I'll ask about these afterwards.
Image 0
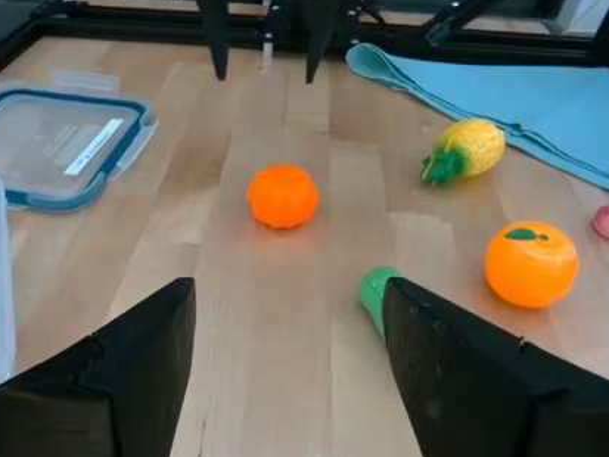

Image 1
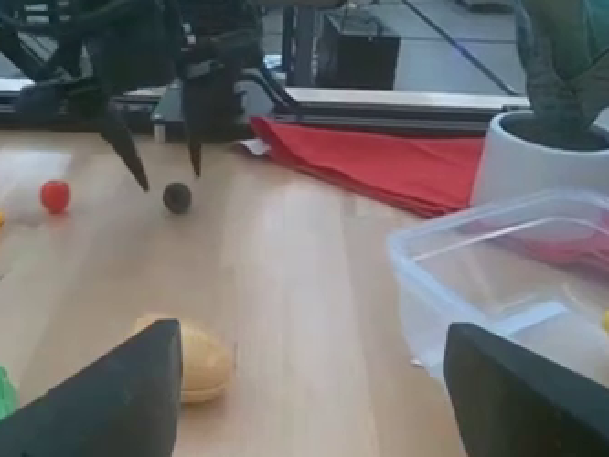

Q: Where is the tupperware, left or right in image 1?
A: right
